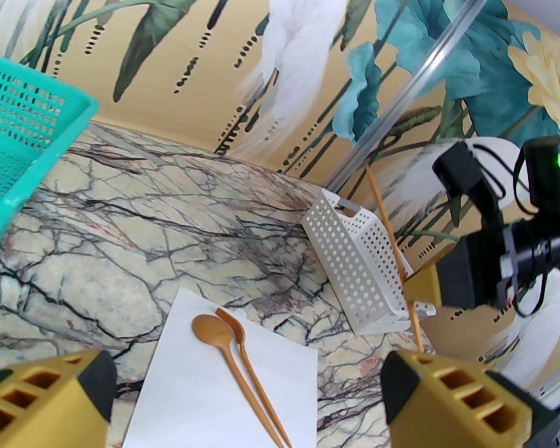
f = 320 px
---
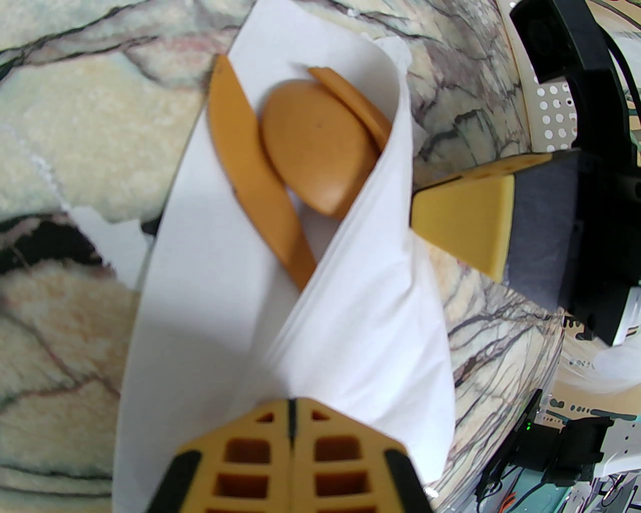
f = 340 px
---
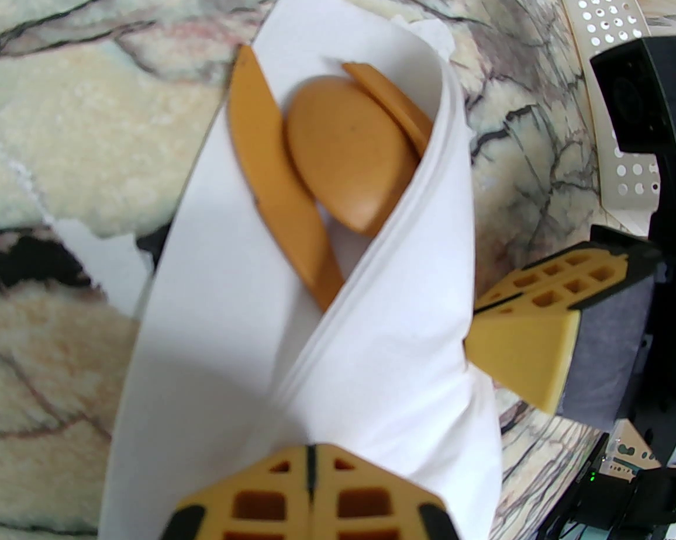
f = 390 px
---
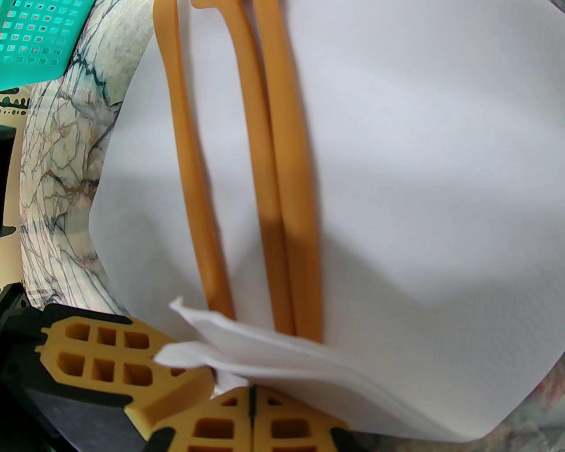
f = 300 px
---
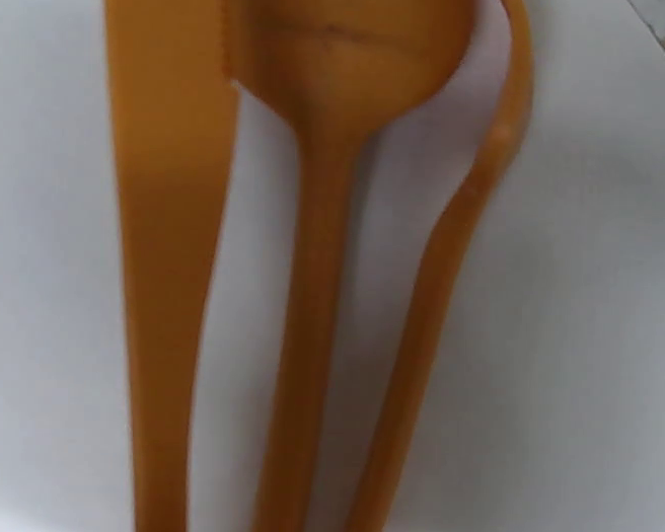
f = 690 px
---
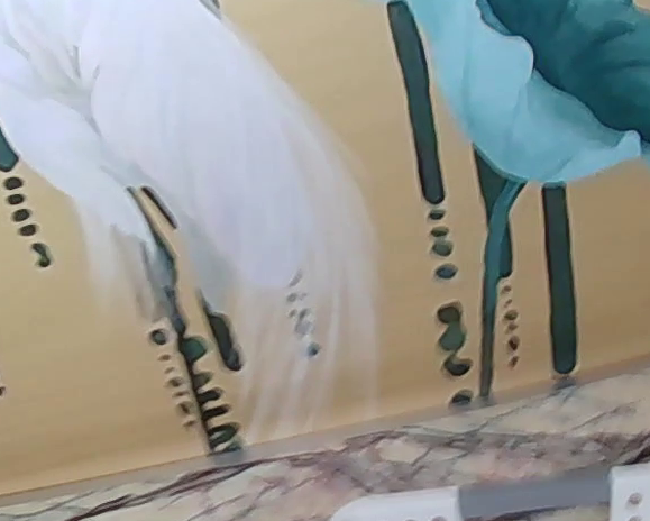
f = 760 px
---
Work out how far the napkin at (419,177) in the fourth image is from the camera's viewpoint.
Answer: 0.059m.
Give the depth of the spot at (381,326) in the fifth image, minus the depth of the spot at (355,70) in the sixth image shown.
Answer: -0.382m.
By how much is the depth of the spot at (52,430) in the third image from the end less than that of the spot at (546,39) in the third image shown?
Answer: 0.136m.
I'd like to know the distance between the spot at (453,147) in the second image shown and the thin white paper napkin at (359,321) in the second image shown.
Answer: 0.104m.
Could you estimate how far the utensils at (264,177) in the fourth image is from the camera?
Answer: 0.080m.
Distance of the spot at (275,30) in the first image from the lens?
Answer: 0.511m.
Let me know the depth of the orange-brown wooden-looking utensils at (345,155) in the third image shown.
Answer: 0.079m.
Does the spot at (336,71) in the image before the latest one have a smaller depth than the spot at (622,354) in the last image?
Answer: Yes.
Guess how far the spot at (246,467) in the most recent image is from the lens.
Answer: 0.549m.
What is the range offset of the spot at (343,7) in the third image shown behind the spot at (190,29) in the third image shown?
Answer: 0.024m.
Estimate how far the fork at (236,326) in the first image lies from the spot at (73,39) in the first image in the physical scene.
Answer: 0.489m.
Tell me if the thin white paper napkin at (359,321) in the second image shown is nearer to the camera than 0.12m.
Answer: Yes.
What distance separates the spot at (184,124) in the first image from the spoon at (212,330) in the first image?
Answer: 0.429m.
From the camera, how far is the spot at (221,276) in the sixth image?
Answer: 0.540m.
